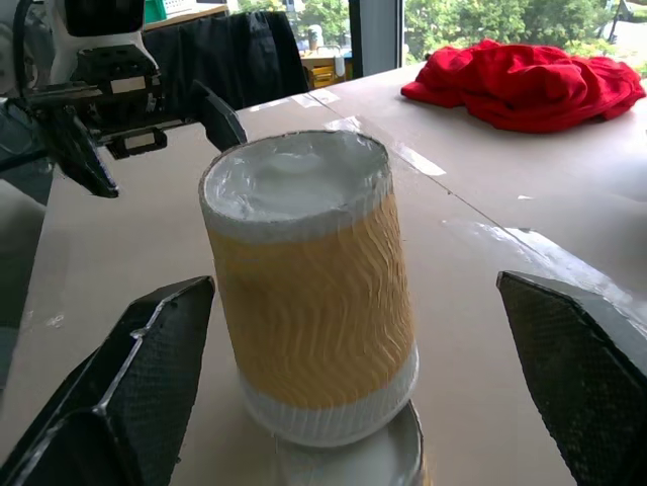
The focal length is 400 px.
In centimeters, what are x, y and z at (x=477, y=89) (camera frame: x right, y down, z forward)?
(20.0, -19.4, 49.7)

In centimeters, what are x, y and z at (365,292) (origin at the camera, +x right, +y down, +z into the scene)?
(1.3, 1.3, 11.2)

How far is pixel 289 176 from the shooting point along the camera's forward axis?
0.389ft

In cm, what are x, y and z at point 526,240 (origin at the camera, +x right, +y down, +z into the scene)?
(16.0, -0.3, 30.5)

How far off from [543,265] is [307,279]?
0.790ft

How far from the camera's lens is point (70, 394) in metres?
0.058

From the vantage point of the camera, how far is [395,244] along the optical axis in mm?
118

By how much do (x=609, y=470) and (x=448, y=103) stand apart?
53.9cm

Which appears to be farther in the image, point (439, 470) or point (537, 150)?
point (537, 150)

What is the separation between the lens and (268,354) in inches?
4.69

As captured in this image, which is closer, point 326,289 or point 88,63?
point 326,289

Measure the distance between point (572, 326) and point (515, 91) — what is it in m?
0.452

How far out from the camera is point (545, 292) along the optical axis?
0.263 ft

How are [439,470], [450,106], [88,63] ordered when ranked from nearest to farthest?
[439,470], [88,63], [450,106]

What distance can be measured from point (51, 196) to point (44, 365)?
0.904 feet

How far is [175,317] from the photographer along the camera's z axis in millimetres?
77

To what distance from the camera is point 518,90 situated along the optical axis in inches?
17.40

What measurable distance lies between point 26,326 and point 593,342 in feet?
1.188

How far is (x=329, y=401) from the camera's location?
124 mm

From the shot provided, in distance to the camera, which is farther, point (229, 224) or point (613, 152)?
point (613, 152)

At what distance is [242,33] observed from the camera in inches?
38.37

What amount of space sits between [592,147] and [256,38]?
31.44 inches

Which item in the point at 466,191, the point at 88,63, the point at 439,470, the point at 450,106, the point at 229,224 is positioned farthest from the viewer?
the point at 450,106
